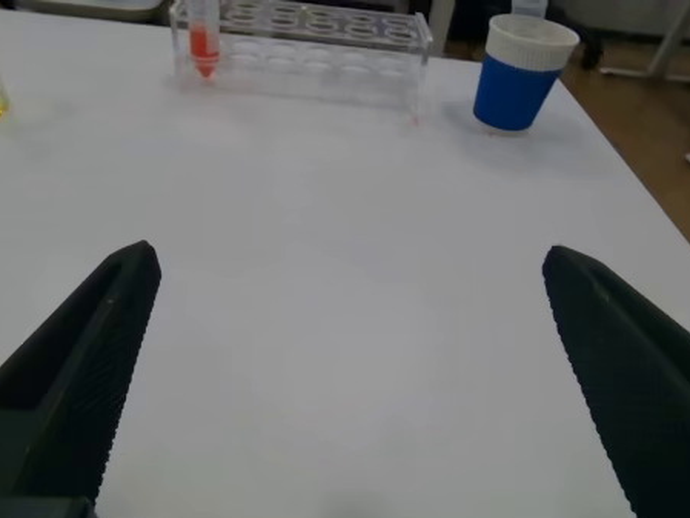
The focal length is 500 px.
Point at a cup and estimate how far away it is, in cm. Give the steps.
Location: (530, 43)
Edge pixels: (482, 68), (553, 81)
Apparent span = sqrt((553 - 482)**2 + (81 - 68)**2) = 72 px
Physical span ~ 6.4 cm
Depth = focal length * physical span / apparent span = 500 * 6.4 / 72 = 44.4 cm
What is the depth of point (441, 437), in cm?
24.9
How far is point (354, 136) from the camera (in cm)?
46.1
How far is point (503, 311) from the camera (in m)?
0.315
